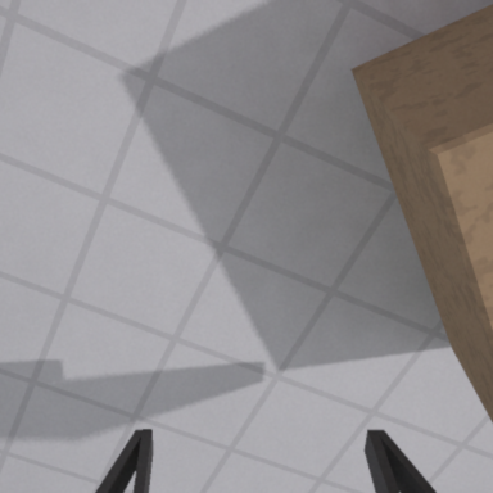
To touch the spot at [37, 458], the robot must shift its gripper 6.6 cm to the left, 4.1 cm down and 3.2 cm forward.
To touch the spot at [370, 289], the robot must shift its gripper 3.0 cm to the right, 2.3 cm up and 3.0 cm forward.
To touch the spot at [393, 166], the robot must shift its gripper 2.7 cm to the right, 6.2 cm up and 1.6 cm forward.
